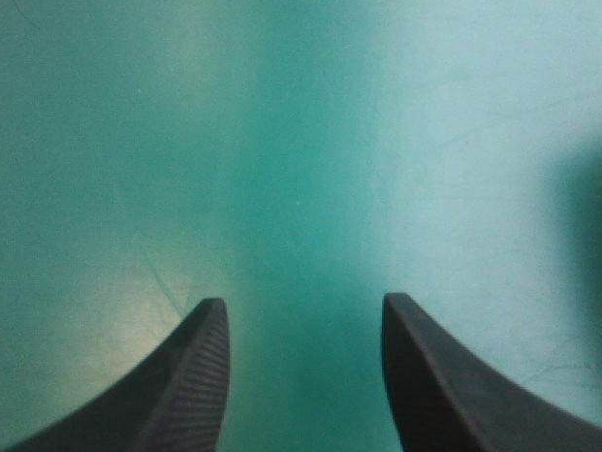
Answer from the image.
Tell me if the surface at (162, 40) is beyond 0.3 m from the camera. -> No
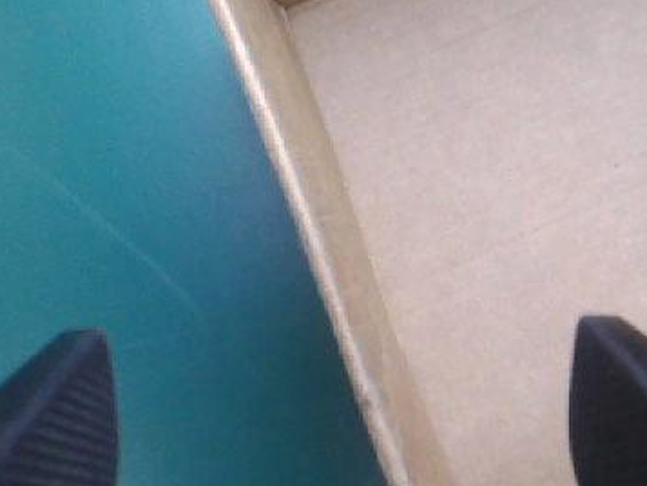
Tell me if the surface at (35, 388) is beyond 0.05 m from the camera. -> Yes
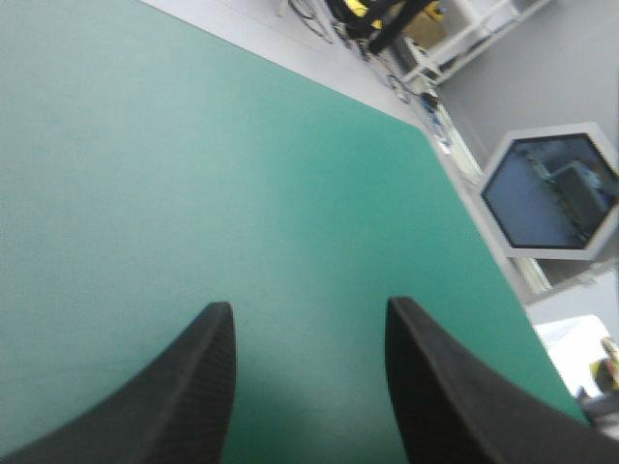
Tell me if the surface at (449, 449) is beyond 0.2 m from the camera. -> No
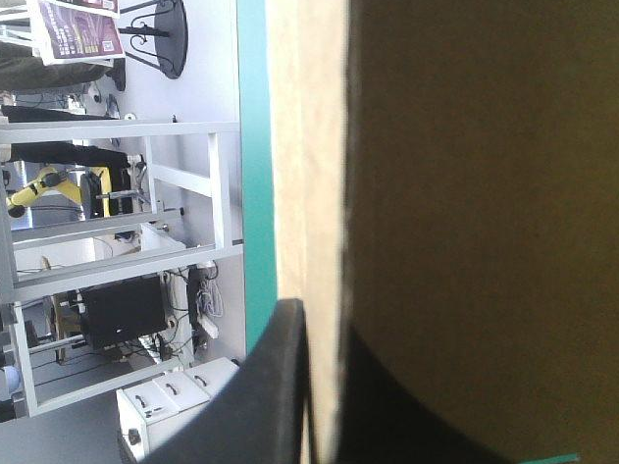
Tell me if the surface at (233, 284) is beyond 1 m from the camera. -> Yes
